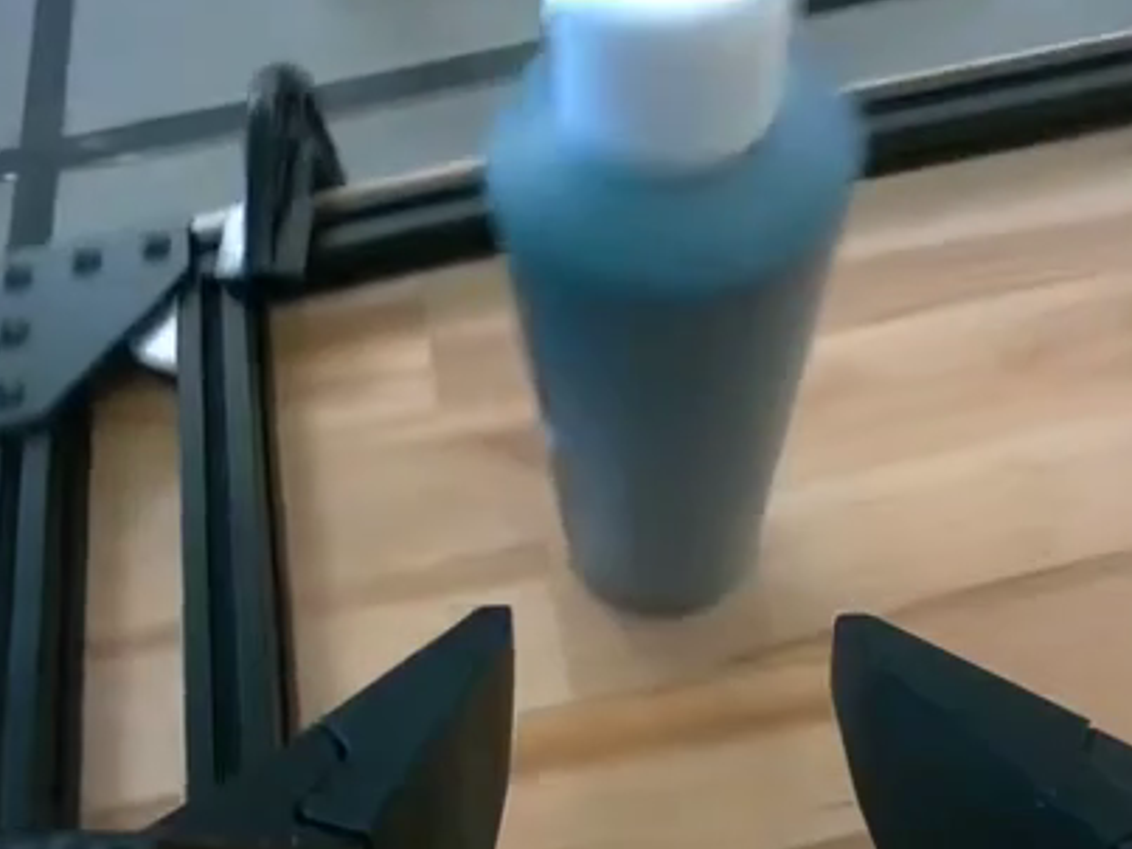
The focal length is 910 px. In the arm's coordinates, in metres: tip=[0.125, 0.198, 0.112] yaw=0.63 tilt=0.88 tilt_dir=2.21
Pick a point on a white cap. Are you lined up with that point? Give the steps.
White cap: at (669, 71)
Spot straight below the gripper: (644, 826)
Error right in the picture: about 0.000 m
Error up in the picture: about 0.052 m
Picture right, in the arm's axes = (cos(yaw), sin(yaw)) = (cos(0.63), sin(0.63)) = (0.808, 0.589)
Picture up, in the arm's axes = (-sin(yaw), cos(yaw)) = (-0.589, 0.808)
Move = error right * picture right + error up * picture up = 0.000 * (0.808, 0.589) + 0.052 * (-0.589, 0.808) = (-0.031, 0.042) m
New position = tip + move = (0.125, 0.198) + (-0.031, 0.042) = (0.094, 0.240) m
Length of the move = sqrt((-0.031)^2 + 0.042^2) = 0.052 m
Lined up (within 0.02 m)? 0.052 >= 0.02, so no
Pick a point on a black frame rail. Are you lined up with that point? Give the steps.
Black frame rail: at (234, 510)
Spot straight below the gripper: (644, 826)
Error right in the picture: about -0.101 m
Error up in the picture: about 0.072 m
Picture right, in the arm's axes = (cos(yaw), sin(yaw)) = (cos(0.63), sin(0.63)) = (0.808, 0.589)
Picture up, in the arm's axes = (-sin(yaw), cos(yaw)) = (-0.589, 0.808)
Move = error right * picture right + error up * picture up = -0.101 * (0.808, 0.589) + 0.072 * (-0.589, 0.808) = (-0.124, -0.001) m
New position = tip + move = (0.125, 0.198) + (-0.124, -0.001) = (0.001, 0.197) m
Length of the move = sqrt((-0.124)^2 + (-0.001)^2) = 0.124 m
Lined up (within 0.02 m)? 0.124 >= 0.02, so no
